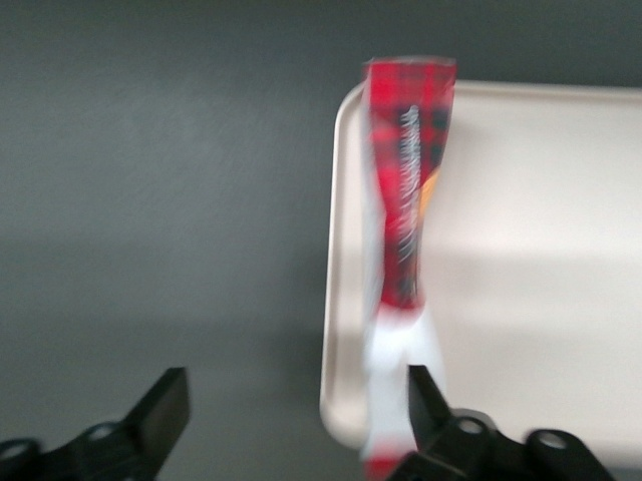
A straight line from the surface at (45,132) to the surface at (554,60) would be 379 mm long.
The surface at (272,281) sits 301 mm from the camera.
The straight-line distance between the surface at (385,211) and the surface at (531,49) is 183 mm.
The camera sees the surface at (45,132) at a depth of 291 mm.
A straight line from the surface at (272,281) to the surface at (586,49) would be 283 mm long.
As for the surface at (531,49) and the surface at (385,211), the farther away is the surface at (531,49).
From the viewpoint of this photo, the surface at (558,41) is 276 mm away.
